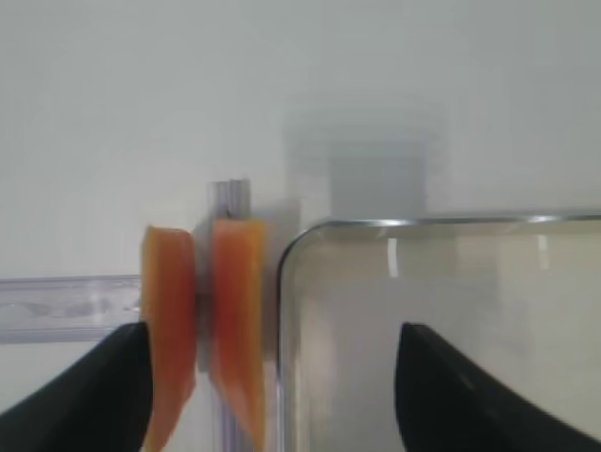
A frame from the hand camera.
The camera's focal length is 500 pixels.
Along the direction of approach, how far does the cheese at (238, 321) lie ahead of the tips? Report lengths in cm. Approximately 6.9 cm.
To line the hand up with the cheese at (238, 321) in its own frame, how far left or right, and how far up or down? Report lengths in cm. Go 1.4 cm left and 3.7 cm down.
